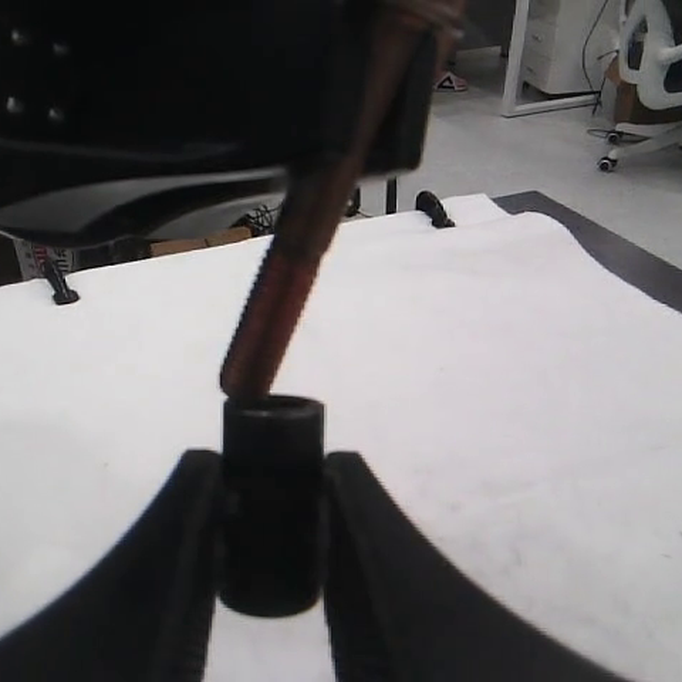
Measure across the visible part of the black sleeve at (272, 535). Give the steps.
True size ≈ 3.3 cm
Edge pixels: (272, 617), (274, 395)
Apparent size = √((274 − 272)² + (617 − 395)²) = 222 px
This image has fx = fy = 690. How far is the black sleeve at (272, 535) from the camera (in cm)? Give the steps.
Depth = focal length × true size / apparent size = 690 × 3.3 / 222 = 10.3 cm
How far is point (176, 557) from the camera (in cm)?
8.2
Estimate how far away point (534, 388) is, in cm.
51.8
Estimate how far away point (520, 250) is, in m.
0.697
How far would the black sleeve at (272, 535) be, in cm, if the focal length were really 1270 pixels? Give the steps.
Depth = focal length × true size / apparent size = 1270 × 3.3 / 222 = 18.9 cm
